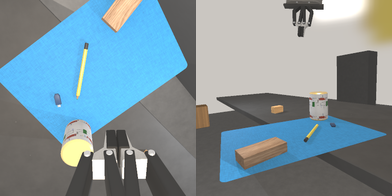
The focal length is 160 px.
Input: depth of the plug @ column 57, row 100
Output: ~42.0 centimetres
Input: What's the depth of the pencil @ column 82, row 70 in this frame?
Output: ~40.0 centimetres
Input: Does the can @ column 76, row 141 lie beyond 20 centimetres of the camera? Answer yes or no.
Output: Yes
Input: How far back from the lens is the surface at column 137, row 18?
Output: ~38.4 centimetres
Input: Say whether the block @ column 119, row 13 is located less than 80 centimetres from the camera that shot this. Answer yes or no.
Output: Yes
Input: Is the gap between the camera and the surface at column 23, row 175 smaller than 100 centimetres? Answer yes or no.
Output: Yes
